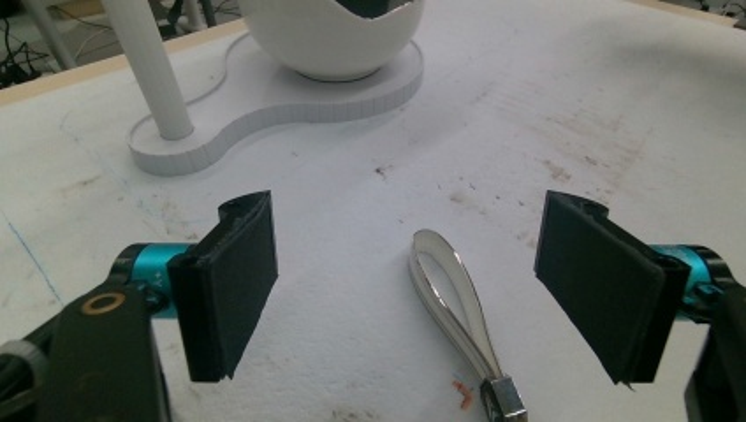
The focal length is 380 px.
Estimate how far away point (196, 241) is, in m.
0.200
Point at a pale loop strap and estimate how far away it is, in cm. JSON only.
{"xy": [21, 352], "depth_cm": 5.9}
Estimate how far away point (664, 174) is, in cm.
25.3
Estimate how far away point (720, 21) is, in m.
0.464
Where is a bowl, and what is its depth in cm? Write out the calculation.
Position in the image: (333, 39)
Opposite edges: (255, 40), (409, 40)
Size in pixels = 409 - 255 = 154 px
True size: about 10.8 cm
Depth = focal length * true size / size in pixels = 380 * 10.8 / 154 = 26.6 cm
